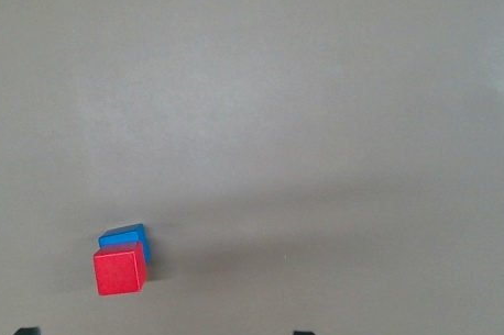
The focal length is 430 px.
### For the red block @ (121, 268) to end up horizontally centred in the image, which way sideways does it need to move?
Right.

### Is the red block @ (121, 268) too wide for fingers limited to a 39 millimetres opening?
Yes.

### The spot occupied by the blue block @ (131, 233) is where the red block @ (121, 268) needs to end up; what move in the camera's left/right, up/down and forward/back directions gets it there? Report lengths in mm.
Right by 3 millimetres; up by 34 millimetres; forward by 50 millimetres.

